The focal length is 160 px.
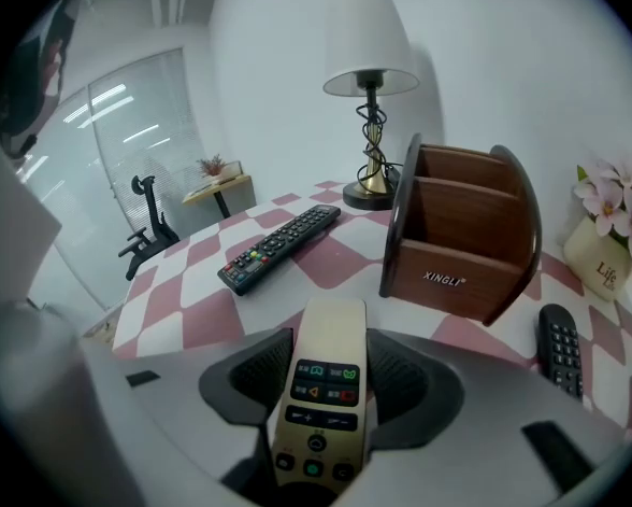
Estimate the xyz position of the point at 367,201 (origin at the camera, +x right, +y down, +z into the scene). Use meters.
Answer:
(0.089, -0.090, 0.267)

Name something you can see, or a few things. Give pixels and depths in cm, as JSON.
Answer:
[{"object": "wooden container", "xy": [461, 241], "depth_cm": 11.0}, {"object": "cream remote control", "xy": [327, 349], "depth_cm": 9.8}]

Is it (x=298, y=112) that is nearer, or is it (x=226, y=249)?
(x=226, y=249)

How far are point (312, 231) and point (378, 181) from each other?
17.1cm

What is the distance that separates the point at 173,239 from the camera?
4.201 feet

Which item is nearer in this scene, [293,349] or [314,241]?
[293,349]

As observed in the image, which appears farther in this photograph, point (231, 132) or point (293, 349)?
point (231, 132)

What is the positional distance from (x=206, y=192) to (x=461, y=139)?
60.31 inches

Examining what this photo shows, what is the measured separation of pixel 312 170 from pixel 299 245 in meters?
0.502

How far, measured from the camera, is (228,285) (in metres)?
0.150

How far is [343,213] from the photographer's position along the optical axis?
0.275m

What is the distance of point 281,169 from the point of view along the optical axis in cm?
78.6

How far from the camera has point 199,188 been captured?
1.345m

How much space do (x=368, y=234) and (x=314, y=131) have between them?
1.548 feet

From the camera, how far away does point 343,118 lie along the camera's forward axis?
0.365 m

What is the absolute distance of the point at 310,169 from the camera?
597 mm

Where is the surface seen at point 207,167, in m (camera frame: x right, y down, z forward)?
(-0.962, -0.750, 1.195)

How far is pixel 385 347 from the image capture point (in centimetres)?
7.9
